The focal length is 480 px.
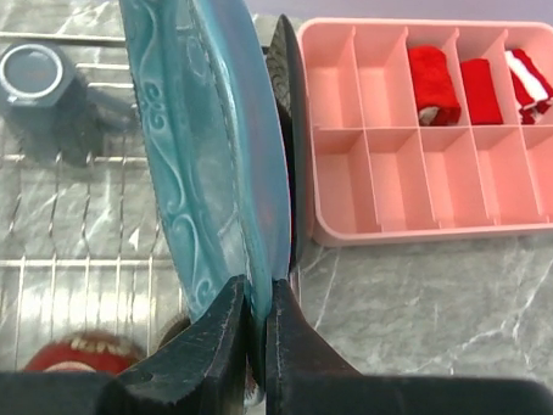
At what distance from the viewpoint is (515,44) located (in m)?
0.56

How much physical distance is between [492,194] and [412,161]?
0.399ft

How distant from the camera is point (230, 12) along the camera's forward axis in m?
0.14

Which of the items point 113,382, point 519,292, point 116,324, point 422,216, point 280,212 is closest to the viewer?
point 113,382

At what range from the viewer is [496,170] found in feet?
1.87

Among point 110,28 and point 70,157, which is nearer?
point 70,157

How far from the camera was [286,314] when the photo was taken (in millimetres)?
109

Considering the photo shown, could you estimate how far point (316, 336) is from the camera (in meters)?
0.10

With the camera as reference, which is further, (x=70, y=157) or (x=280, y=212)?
(x=70, y=157)

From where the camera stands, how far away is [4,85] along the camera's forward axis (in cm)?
38.4

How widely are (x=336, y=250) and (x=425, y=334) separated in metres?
0.13

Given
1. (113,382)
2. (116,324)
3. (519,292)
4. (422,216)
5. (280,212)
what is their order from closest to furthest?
(113,382)
(280,212)
(116,324)
(422,216)
(519,292)

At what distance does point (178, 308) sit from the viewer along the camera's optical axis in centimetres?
48.7

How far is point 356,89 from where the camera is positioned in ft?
1.72

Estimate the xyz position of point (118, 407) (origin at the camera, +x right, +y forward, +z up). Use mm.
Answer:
(-12, 35, -15)

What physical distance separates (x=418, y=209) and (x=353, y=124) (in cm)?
11.7

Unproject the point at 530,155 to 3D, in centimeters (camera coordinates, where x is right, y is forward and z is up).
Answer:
(31.2, 58.8, 6.4)

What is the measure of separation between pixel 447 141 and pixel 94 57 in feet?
1.36

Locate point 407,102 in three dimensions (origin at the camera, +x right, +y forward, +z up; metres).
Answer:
(0.142, 0.524, 0.113)

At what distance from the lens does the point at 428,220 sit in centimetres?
49.4

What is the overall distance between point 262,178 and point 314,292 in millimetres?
394

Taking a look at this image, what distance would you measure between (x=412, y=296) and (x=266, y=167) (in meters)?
0.43

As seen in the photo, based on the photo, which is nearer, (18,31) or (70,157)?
(70,157)
